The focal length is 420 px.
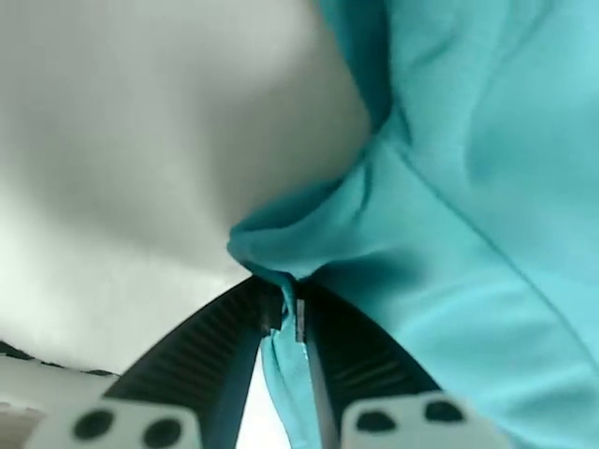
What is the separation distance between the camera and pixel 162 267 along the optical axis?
11.6 centimetres

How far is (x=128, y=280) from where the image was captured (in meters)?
0.120

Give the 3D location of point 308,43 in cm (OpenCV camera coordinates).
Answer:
(0.0, -3.3, 7.6)

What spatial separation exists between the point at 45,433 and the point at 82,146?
0.060 metres

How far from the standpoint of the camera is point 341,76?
0.258 feet

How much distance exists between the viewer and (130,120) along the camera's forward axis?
0.091 m

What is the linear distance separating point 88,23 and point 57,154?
3.4 cm

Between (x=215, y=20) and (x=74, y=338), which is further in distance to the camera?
(x=74, y=338)

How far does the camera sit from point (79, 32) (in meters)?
0.082

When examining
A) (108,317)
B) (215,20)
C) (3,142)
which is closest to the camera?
(215,20)

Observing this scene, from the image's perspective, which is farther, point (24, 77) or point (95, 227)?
point (95, 227)

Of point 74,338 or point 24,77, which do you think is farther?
point 74,338

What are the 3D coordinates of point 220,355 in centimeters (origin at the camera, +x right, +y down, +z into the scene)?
(-1.9, 2.9, 9.3)

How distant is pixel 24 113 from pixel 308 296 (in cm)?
8.0

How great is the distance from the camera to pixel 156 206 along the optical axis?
0.104 metres

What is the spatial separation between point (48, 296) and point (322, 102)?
0.350ft

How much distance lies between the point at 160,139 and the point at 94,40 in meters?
0.022

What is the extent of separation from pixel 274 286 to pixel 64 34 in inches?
2.93

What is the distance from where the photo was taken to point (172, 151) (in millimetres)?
94

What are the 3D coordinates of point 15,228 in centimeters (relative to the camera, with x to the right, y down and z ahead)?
(-8.1, 0.1, 11.6)

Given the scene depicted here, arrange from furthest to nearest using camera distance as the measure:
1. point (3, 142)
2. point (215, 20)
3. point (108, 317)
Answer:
1. point (108, 317)
2. point (3, 142)
3. point (215, 20)

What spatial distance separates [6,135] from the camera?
0.326 ft

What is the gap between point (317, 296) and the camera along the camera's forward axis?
11.2 centimetres
